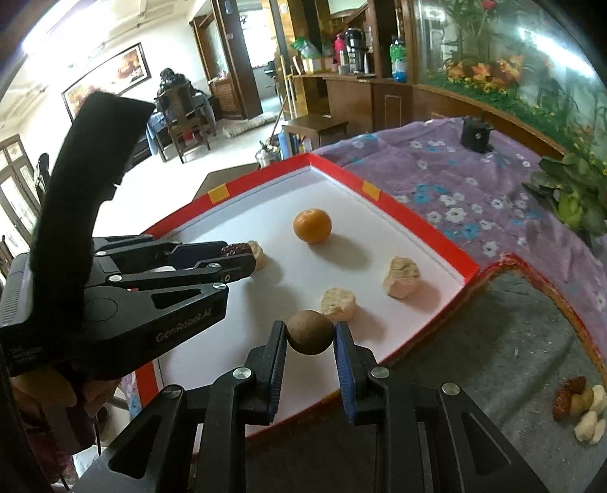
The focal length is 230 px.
What distance is the grey mat at pixel column 493, row 360 from the camera at, in cm?
Answer: 12.5 centimetres
Report the depth value at the round brown fruit at pixel column 310, row 332. Measure in cm.
Answer: 11.0 centimetres
How far does the camera sit from pixel column 207, row 368, in cm?
Answer: 15.4 centimetres
